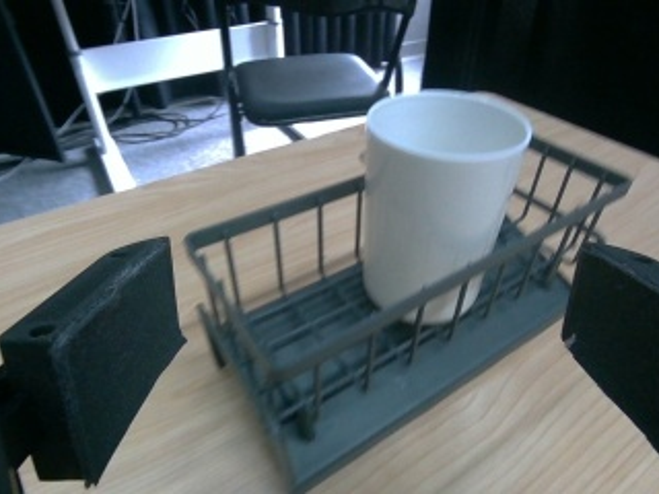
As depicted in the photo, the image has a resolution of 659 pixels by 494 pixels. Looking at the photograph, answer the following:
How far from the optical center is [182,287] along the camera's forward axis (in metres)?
0.333

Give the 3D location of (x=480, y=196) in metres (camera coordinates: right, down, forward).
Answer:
(0.063, -0.021, 0.185)

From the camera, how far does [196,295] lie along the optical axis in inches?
12.85

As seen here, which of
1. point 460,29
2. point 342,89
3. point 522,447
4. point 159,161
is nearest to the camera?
point 522,447

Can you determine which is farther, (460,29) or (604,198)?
(460,29)

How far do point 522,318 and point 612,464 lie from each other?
3.56 inches

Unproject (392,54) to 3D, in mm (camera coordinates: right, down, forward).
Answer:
(160, -490, 1135)

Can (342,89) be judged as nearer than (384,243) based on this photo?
No

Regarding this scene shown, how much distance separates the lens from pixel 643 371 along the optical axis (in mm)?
77

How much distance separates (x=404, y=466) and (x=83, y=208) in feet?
1.171

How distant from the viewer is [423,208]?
190 millimetres

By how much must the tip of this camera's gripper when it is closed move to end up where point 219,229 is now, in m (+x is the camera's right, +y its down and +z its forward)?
(-0.066, -0.017, 0.116)

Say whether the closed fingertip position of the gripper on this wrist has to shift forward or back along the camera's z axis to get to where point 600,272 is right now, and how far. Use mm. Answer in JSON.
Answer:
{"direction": "back", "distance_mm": 28}

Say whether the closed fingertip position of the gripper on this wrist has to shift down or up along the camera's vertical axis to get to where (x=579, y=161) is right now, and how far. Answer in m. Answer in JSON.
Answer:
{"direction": "up", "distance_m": 0.059}

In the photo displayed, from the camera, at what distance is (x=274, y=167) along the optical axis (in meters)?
0.469

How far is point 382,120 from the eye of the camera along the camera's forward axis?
8.64 inches

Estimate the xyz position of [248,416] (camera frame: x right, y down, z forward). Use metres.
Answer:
(-0.046, 0.096, 0.251)

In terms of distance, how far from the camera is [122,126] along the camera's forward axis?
78.06 inches

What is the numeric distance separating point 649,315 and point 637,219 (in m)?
0.393

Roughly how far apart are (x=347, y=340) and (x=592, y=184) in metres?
0.388

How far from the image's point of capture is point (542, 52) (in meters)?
1.415

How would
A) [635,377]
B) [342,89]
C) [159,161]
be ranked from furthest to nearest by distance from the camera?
[159,161] → [342,89] → [635,377]

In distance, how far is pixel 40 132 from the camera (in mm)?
1425

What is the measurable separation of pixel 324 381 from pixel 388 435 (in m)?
0.045

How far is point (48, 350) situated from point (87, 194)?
5.688ft

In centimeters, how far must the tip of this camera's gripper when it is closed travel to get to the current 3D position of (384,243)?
10.5

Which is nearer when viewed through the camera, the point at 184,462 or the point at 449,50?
the point at 184,462
